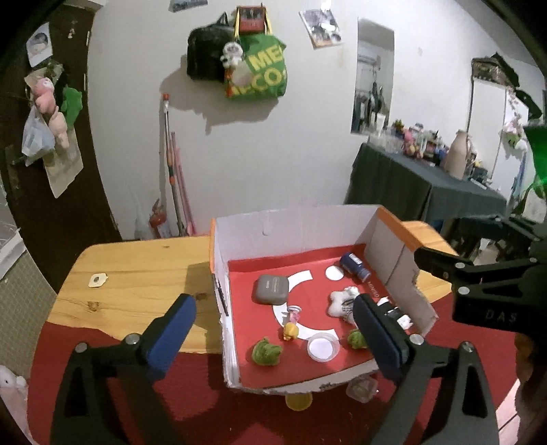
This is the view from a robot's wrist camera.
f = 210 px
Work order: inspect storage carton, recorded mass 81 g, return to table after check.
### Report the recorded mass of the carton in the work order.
The recorded mass is 81 g.

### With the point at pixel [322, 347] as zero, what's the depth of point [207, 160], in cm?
96.2cm

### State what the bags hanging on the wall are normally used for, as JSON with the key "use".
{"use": "carrying belongings"}

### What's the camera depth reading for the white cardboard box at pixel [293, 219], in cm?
32.6cm

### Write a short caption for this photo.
Gripper above an open box of small items

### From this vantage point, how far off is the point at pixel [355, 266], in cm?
33.8cm

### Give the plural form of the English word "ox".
Oxen

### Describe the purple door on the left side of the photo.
The door is dark brown, not purple.

